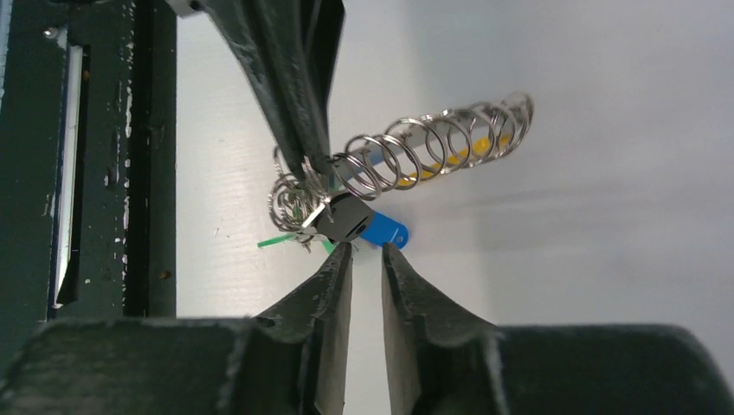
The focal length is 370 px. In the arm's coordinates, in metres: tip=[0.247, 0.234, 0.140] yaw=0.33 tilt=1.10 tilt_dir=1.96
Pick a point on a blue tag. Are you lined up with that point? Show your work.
Blue tag: at (386, 231)
Going straight down, the gripper lands at: (385, 266)
Error right in the image ≈ 0.002 m
Error up in the image ≈ 0.024 m
Image right, in the arm's axes = (cos(yaw), sin(yaw)) = (cos(0.33), sin(0.33)) = (0.946, 0.324)
Image up, in the arm's axes = (-sin(yaw), cos(yaw)) = (-0.324, 0.946)
Move = error right × image right + error up × image up = 0.002 × (0.946, 0.324) + 0.024 × (-0.324, 0.946) = (-0.006, 0.023) m
Goal = tip + move = (0.247, 0.234) + (-0.006, 0.023) = (0.241, 0.257) m
Length of the move = √((-0.006)² + 0.023²) = 0.024 m
Lined up (within 0.02 m)? 0.024 ≥ 0.02, so no
